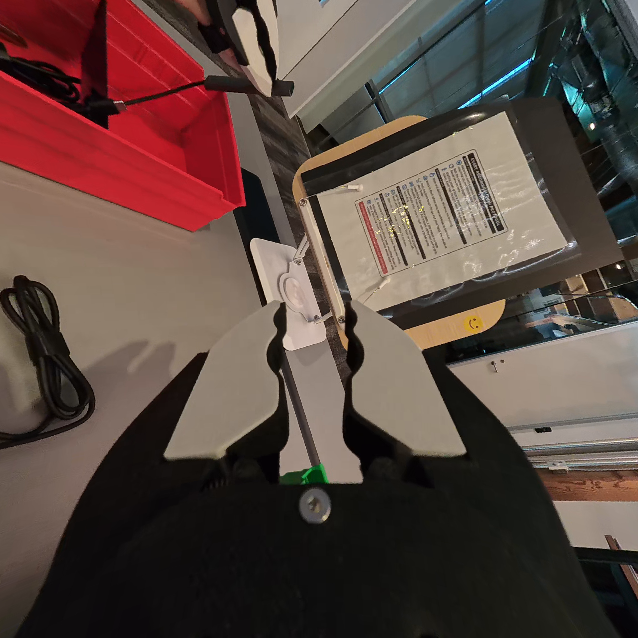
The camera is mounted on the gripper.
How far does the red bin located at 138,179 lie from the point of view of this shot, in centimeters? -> Approximately 28.4 centimeters
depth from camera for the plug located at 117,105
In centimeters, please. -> Approximately 24.7 centimeters
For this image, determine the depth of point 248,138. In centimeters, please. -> Approximately 61.5 centimeters
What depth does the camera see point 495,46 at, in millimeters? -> Approximately 3534 millimeters
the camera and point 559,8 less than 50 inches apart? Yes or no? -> No
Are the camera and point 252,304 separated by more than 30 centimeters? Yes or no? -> Yes
